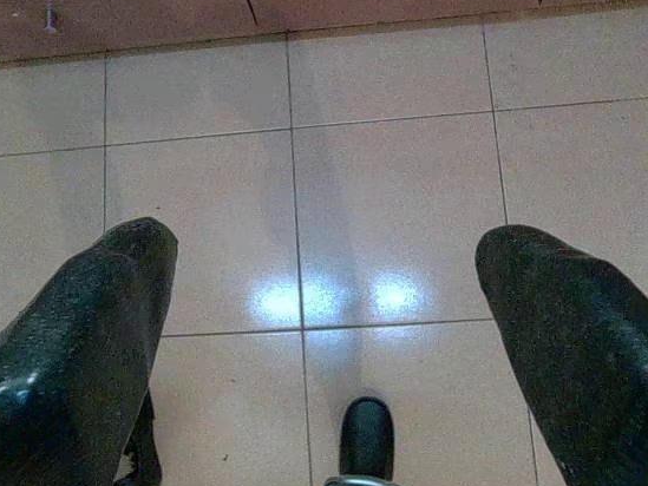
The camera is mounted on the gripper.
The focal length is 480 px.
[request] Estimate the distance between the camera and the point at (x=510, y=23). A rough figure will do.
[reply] 0.71 m.
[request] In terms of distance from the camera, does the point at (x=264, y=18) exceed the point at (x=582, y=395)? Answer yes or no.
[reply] Yes.
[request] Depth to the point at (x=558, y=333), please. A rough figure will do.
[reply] 0.07 m.
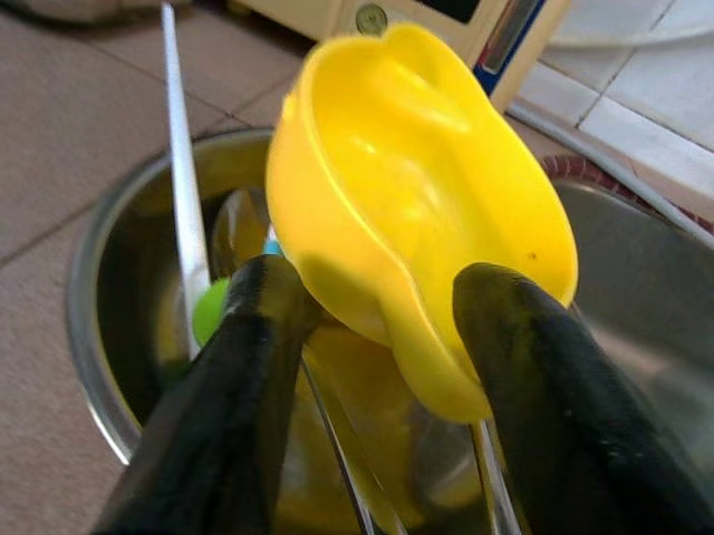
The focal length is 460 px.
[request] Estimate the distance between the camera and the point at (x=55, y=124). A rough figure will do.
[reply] 0.18 m.
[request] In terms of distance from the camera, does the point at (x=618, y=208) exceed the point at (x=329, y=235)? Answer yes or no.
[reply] Yes.
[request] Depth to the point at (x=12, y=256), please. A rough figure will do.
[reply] 0.13 m.
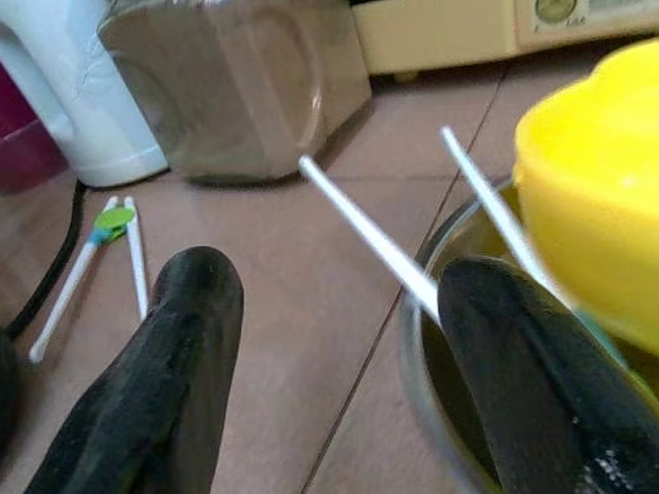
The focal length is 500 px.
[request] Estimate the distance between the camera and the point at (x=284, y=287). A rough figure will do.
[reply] 0.21 m.
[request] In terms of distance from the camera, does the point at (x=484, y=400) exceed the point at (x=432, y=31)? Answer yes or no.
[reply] No.
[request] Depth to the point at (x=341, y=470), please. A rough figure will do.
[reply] 0.14 m.
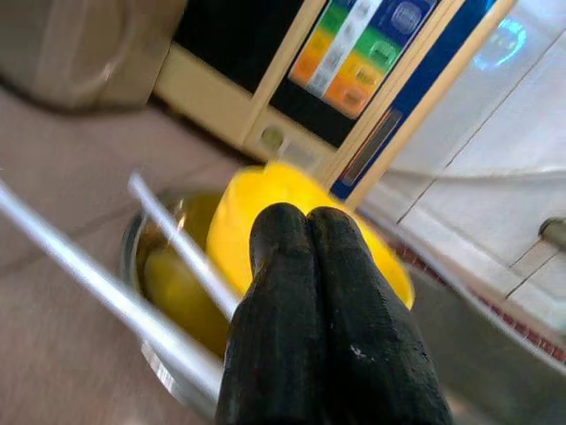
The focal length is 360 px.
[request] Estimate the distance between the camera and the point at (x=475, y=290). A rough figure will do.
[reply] 0.44 m.
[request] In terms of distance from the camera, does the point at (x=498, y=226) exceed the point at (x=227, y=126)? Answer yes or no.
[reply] Yes.
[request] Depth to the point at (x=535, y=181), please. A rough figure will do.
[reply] 0.44 m.
